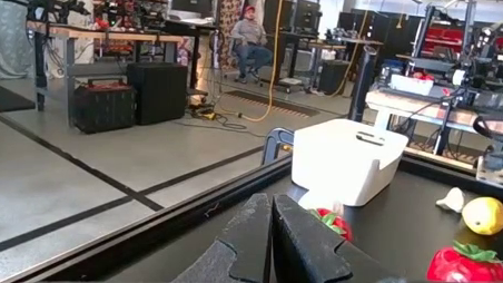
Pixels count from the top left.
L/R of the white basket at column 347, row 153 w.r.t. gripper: Right
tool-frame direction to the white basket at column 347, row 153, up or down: Down
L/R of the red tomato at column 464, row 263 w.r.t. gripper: Right
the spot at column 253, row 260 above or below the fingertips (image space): Below
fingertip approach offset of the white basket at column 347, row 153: 395 mm
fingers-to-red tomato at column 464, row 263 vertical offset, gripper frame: 153 mm down
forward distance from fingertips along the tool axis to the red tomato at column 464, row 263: 175 mm
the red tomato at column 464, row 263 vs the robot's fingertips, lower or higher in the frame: Lower
